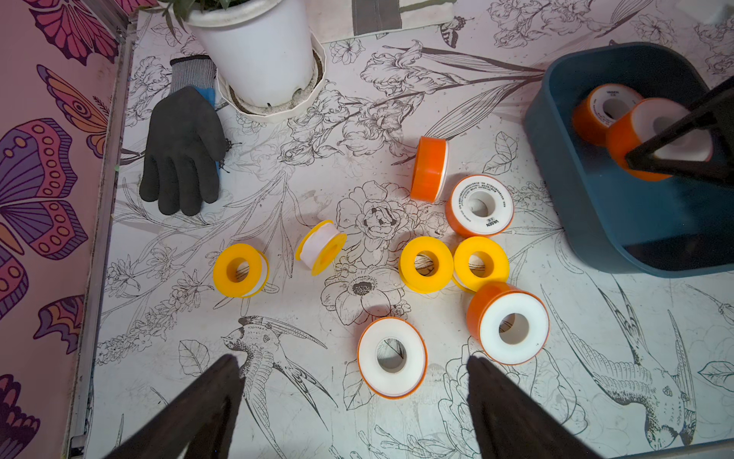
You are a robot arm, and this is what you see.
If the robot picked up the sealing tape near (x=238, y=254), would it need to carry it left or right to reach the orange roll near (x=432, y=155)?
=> right
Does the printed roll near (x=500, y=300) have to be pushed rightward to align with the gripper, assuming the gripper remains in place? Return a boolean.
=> false
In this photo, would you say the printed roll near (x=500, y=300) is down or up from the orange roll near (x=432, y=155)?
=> down
